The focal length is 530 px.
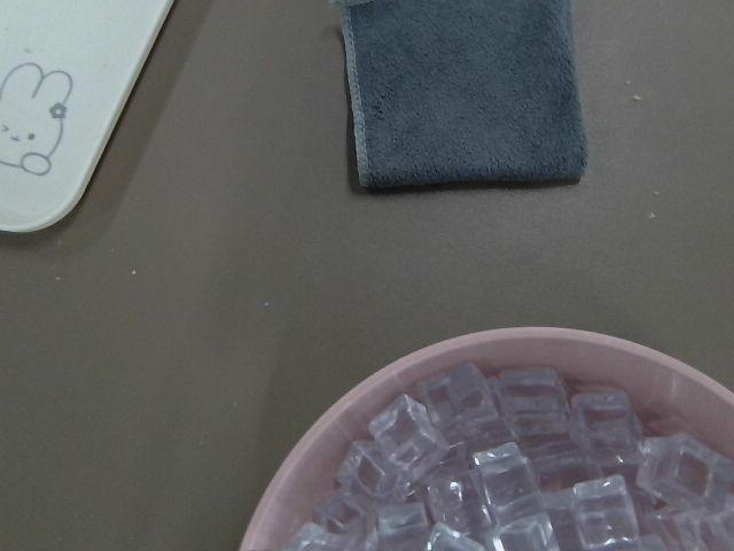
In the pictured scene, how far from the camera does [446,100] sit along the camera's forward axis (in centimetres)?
29.0

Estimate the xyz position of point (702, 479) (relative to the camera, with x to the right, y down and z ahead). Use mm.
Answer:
(118, 73, 187)

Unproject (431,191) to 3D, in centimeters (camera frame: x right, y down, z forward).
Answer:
(3.5, -4.5, 29.1)

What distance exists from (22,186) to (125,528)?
0.637ft

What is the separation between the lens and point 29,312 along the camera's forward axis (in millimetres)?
286

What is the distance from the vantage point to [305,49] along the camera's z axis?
31.0 cm

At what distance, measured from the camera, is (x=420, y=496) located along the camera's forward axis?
8.14 inches

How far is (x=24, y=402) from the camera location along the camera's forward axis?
0.907 feet

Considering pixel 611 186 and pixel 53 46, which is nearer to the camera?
pixel 611 186

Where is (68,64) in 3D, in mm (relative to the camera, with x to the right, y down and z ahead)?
(-178, -124, 313)

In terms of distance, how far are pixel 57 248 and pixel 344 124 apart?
0.173 metres

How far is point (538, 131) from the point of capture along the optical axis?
282mm

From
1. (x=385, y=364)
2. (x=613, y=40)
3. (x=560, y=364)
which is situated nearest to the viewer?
(x=560, y=364)

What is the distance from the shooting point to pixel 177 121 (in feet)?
1.000

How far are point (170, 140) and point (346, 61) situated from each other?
0.111 meters

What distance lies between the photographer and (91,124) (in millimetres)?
304

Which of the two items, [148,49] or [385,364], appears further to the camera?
[148,49]

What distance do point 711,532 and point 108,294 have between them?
0.292 metres

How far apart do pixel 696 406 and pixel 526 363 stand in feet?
0.185

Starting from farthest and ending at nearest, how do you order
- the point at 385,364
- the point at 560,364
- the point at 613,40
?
the point at 613,40 → the point at 385,364 → the point at 560,364

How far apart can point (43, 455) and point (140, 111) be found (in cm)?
19.3

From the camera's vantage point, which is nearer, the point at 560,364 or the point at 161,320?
the point at 560,364

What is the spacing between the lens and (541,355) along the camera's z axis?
186 mm
